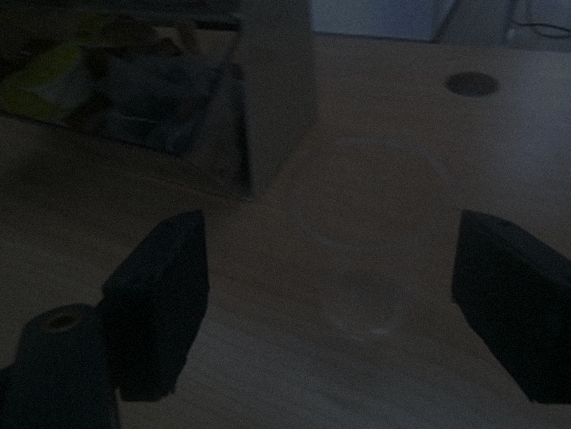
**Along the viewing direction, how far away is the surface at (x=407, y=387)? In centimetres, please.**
19.9 cm

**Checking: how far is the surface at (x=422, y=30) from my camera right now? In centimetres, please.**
172.1 cm

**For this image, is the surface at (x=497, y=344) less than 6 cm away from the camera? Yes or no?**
no

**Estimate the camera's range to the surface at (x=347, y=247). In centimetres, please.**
15.2 cm

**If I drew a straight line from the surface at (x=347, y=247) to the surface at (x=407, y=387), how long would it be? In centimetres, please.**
9.6 cm

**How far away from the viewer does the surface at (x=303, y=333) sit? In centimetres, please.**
22.7 cm

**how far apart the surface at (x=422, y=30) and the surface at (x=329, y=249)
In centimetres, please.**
186.4 cm

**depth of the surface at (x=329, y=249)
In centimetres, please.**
15.6 cm

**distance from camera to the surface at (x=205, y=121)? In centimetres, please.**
23.8 cm

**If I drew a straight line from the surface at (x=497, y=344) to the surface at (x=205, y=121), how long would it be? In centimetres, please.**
20.0 cm

